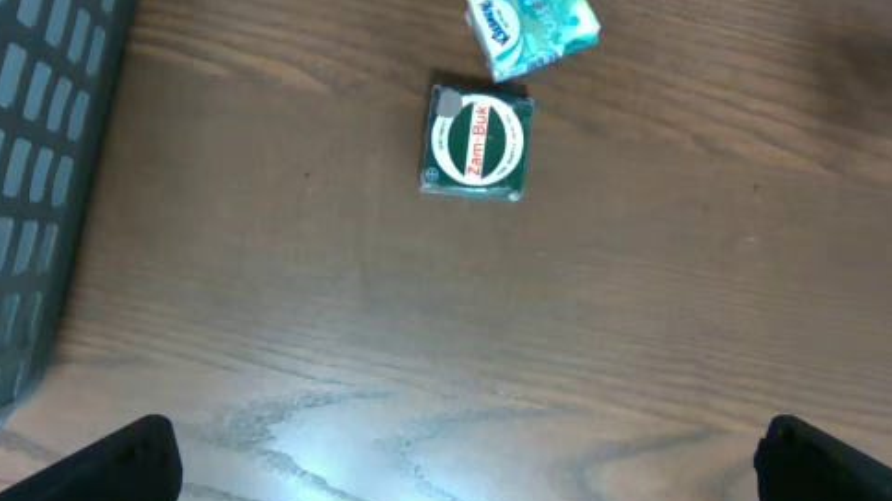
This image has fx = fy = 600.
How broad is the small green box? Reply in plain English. Around 6.1 centimetres across.
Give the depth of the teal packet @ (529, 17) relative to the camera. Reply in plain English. About 35.8 centimetres from the camera.
